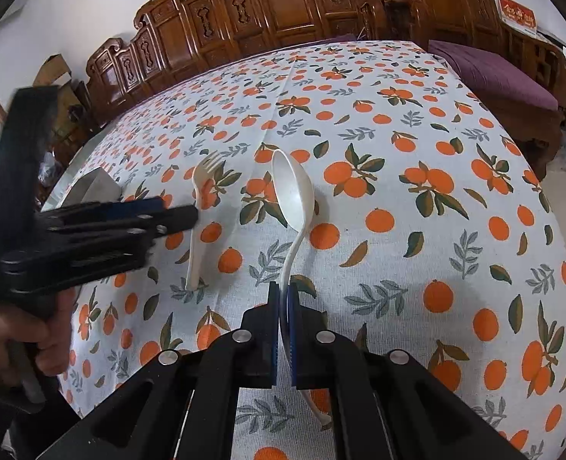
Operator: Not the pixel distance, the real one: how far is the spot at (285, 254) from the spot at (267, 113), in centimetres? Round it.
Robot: about 22 centimetres
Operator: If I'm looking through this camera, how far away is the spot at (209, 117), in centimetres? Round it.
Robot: about 34 centimetres
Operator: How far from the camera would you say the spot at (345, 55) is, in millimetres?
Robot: about 374 millimetres
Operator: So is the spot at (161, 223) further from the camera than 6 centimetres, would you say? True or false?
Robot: true
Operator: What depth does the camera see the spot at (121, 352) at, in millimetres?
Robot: about 154 millimetres
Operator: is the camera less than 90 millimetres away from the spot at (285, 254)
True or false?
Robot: false
